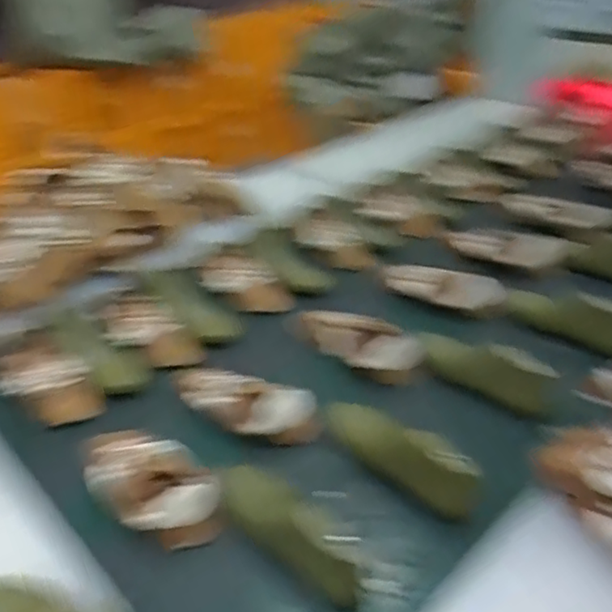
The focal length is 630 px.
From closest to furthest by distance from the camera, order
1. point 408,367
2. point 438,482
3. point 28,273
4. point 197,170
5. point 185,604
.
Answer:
point 185,604 < point 438,482 < point 408,367 < point 28,273 < point 197,170

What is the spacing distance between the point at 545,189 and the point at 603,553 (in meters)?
1.107

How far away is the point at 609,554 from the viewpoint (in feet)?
2.193

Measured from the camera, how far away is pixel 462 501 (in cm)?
77.1

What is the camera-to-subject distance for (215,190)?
54.04 inches

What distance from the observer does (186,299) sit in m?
1.215

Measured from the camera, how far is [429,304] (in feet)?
3.997

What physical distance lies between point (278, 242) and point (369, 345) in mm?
396

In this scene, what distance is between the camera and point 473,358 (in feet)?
3.324

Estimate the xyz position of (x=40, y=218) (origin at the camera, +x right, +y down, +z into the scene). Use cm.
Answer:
(-49.7, -16.5, 118.8)

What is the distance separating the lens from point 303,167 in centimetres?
172.2

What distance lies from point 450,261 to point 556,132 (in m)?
0.726

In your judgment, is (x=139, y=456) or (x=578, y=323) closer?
(x=139, y=456)

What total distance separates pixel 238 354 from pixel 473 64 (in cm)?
186.4

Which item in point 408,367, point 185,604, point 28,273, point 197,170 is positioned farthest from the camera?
point 197,170

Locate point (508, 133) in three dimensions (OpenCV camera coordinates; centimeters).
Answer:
(60.5, -51.3, 189.0)

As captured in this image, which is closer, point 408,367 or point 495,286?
point 408,367

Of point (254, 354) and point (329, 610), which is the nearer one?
point (329, 610)

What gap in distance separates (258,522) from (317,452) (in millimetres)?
177

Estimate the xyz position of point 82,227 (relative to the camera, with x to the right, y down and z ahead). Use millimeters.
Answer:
(-441, -154, 1248)

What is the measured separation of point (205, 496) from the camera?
75.8 centimetres

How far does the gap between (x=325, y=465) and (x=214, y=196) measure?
2.301 feet

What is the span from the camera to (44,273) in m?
1.132
